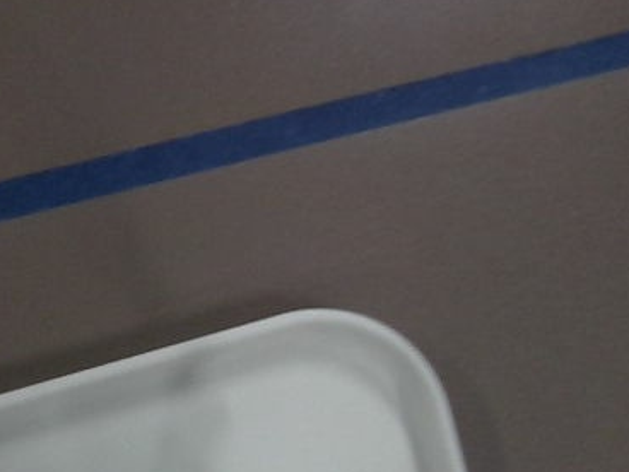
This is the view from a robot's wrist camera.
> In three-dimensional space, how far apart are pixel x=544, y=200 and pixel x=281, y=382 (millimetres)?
Looks like 87 mm.
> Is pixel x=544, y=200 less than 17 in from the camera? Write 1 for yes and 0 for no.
1
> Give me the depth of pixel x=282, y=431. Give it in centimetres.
Roughly 19.9 cm from the viewpoint.
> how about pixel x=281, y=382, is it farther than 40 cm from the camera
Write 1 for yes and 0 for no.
0
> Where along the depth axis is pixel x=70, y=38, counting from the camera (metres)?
Roughly 0.212 m.
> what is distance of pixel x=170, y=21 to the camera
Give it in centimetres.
It's 21.6 cm away.
